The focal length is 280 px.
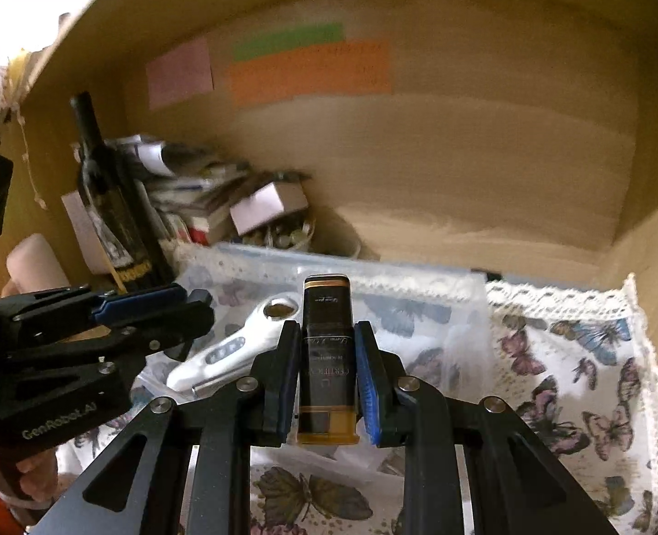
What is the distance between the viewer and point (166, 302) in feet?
0.460

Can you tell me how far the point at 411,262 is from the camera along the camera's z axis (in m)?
0.364

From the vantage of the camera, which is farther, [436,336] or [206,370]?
[436,336]

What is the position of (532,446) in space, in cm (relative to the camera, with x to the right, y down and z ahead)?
(5.3, 4.6, 4.7)

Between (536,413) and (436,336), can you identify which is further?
(436,336)

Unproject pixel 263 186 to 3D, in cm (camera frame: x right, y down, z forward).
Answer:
(-7.3, -9.1, 30.3)

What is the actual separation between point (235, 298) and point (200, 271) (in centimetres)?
6.9

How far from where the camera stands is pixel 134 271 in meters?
0.287

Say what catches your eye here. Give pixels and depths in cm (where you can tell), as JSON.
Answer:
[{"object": "butterfly-print cloth", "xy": [575, 371]}, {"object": "dark wine bottle", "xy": [112, 206], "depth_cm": 24.2}, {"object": "bin", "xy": [423, 279], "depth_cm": 28.8}]

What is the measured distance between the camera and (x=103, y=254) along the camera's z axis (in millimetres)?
343

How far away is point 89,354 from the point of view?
73 mm

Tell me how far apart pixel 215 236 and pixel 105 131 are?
12.77 inches

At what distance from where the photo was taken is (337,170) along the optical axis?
1.082 ft

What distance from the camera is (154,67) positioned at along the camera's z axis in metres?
0.297

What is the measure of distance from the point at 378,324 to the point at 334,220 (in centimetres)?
16.4

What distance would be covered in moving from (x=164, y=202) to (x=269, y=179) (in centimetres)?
13.1

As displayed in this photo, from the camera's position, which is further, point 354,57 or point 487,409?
point 354,57

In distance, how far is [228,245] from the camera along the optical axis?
0.885ft
